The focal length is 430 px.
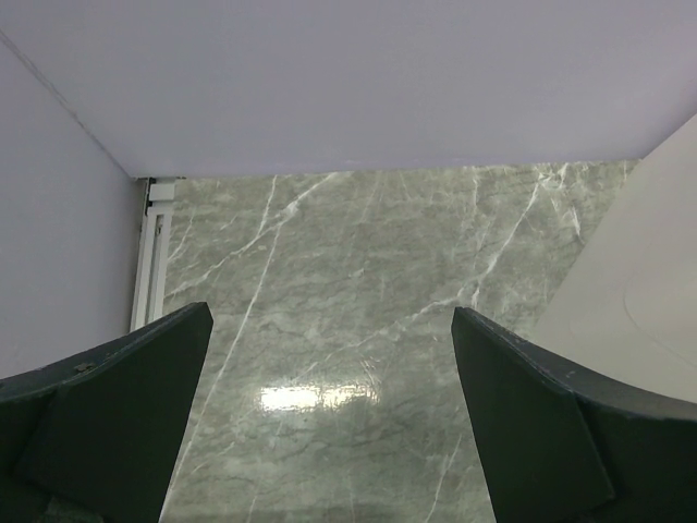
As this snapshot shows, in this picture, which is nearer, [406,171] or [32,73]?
[32,73]

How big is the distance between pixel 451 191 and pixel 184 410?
1.327ft

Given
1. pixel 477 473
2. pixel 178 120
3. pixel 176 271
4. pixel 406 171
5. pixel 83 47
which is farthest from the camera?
pixel 406 171

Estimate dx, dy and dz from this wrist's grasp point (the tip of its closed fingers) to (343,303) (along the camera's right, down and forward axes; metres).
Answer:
(0.002, 0.022, 0.288)

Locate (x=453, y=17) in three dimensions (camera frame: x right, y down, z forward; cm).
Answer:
(7.9, -18.3, 31.4)

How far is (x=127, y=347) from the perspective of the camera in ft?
0.329

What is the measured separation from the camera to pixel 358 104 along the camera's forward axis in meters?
0.395

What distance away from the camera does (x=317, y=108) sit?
0.400m

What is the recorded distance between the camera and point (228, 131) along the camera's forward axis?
0.427 metres

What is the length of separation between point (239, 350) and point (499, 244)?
11.48 inches

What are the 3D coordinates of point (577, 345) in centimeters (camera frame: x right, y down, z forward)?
(19.1, 6.8, 35.0)

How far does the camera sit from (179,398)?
0.404 ft

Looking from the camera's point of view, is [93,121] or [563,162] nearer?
[93,121]

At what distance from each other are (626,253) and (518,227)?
0.136m

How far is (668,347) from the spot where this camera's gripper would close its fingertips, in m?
0.243

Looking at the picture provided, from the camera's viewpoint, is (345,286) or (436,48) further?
(345,286)

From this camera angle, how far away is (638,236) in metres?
0.329

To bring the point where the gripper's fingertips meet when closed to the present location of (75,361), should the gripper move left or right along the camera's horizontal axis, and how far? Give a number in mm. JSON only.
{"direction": "left", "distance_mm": 54}

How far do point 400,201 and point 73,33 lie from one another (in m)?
0.324

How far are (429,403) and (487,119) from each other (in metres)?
0.282

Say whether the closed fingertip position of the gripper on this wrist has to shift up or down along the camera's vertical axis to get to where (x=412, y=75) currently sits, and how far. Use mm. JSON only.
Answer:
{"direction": "up", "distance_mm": 180}

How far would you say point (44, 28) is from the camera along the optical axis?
12.40 inches

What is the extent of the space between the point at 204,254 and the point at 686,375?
0.426 meters

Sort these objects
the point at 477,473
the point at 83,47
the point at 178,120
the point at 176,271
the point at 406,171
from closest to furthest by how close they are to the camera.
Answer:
the point at 83,47, the point at 477,473, the point at 178,120, the point at 176,271, the point at 406,171

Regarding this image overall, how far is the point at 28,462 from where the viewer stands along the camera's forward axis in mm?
66

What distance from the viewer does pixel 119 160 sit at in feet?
1.541

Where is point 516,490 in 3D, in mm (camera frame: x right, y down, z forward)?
(38, 50, 94)
